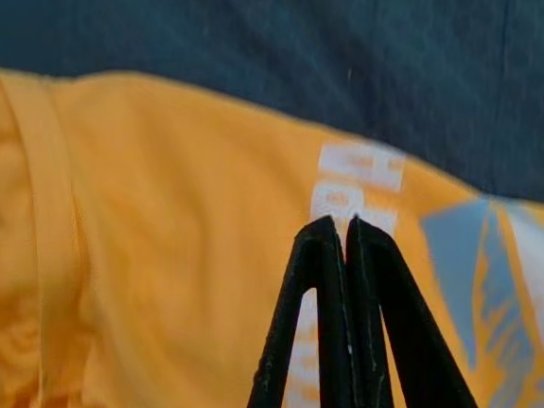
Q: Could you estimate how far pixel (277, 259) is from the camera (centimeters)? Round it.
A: About 20 cm.
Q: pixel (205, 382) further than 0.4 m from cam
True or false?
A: False
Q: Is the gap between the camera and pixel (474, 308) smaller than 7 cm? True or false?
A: False
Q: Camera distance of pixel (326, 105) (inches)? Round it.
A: Somewhere near 9 in.
